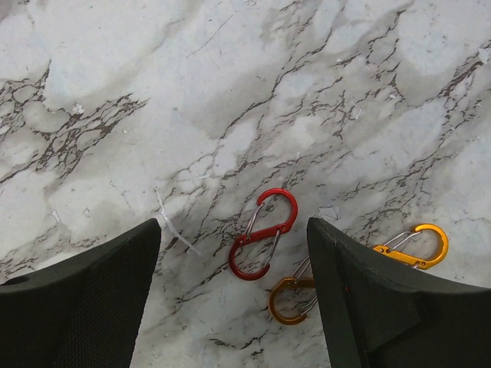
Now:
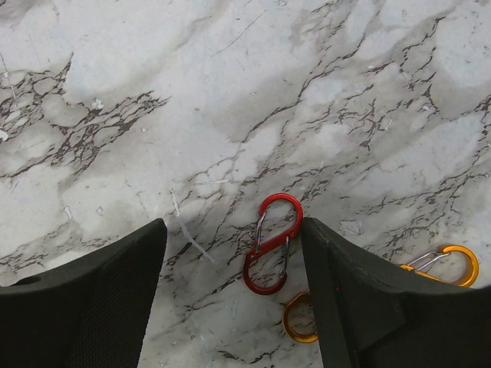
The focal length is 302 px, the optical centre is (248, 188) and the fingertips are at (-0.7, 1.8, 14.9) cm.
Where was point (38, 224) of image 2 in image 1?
[27, 229]
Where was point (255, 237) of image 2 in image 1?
[239, 228]
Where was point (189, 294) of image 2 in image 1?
[178, 287]
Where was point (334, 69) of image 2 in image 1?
[304, 64]
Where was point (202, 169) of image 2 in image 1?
[183, 166]
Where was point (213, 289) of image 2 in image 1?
[201, 280]
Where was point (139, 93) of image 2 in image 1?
[118, 96]
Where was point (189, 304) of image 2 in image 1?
[179, 296]
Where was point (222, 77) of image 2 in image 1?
[198, 77]
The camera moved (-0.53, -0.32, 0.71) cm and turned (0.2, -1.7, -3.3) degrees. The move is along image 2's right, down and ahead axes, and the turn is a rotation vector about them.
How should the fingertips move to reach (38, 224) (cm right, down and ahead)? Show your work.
In image 1: (27, 229)
Lens distortion: small
Without the rotation = (27, 229) rotated by (-0.2, 1.7, 3.3) degrees = (38, 217)
Disparity in y = 217 − 224 = -7 px, too small to triangulate
Estimated depth ≈ 15.7 cm
Right of the camera ≈ -11.1 cm
Down from the camera ≈ 1.9 cm
From the fingertips = (right, down, depth) − fingertips = (-11.1, 1.9, 15.7) − (-0.7, 1.8, 14.9) = (-10.4, 0.1, 0.8) cm
Between the fingers? no
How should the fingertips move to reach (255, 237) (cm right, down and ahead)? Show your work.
In image 1: (239, 228)
Lens distortion: small
Without the rotation = (239, 228) rotated by (-0.2, 1.7, 3.3) degrees = (246, 229)
Disparity in x = 246 − 255 = -9 px, too small to triangulate
Estimated depth ≈ 15.4 cm
Right of the camera = (x − centre x) × depth ÷ focal length = (255 − 248) × 15.4 ÷ 302 = 0.4 cm
Down from the camera = (y − centre y) × depth ÷ focal length = (237 − 188) × 15.4 ÷ 302 = 2.5 cm
From the fingertips = (right, down, depth) − fingertips = (0.4, 2.5, 15.4) − (-0.7, 1.8, 14.9) = (1.1, 0.7, 0.5) cm
Between the fingers? yes
